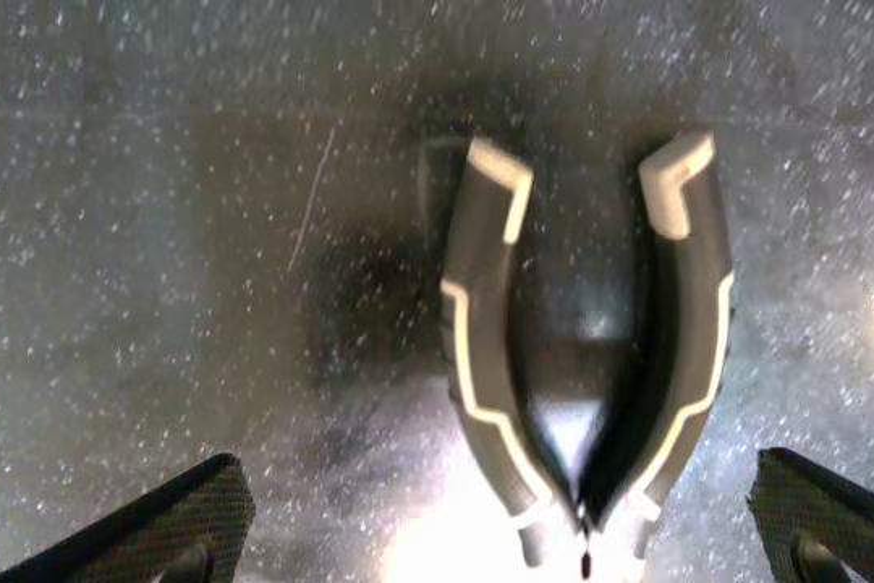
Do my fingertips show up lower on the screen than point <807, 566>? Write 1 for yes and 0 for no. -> 0
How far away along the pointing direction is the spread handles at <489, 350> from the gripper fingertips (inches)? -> 0.5 inches
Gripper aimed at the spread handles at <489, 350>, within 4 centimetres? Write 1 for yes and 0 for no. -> 1
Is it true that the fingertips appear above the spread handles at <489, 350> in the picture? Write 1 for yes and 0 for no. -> 0
